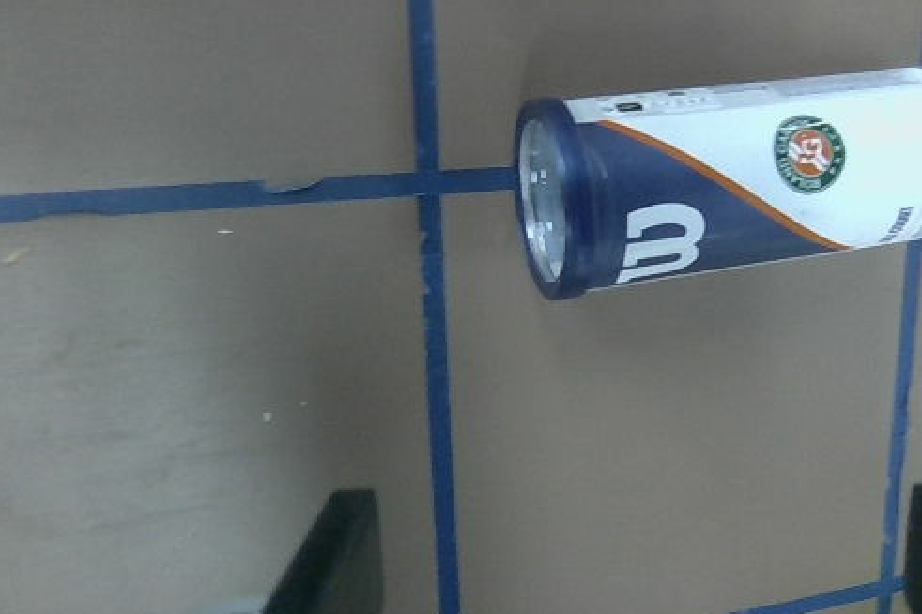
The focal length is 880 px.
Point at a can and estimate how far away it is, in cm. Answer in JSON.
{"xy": [695, 179], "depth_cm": 31.5}
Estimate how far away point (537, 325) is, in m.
0.390
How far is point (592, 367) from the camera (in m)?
0.402
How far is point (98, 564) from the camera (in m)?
0.356
